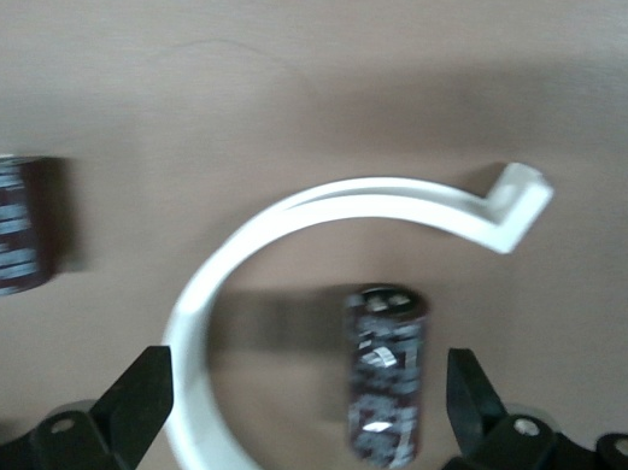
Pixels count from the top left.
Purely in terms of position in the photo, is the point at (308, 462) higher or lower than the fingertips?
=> lower
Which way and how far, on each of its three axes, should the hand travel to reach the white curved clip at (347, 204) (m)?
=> right 0.013 m / up 0.061 m / back 0.008 m
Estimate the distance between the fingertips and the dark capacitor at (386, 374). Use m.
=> ~0.027 m
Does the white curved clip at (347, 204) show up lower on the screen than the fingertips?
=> no
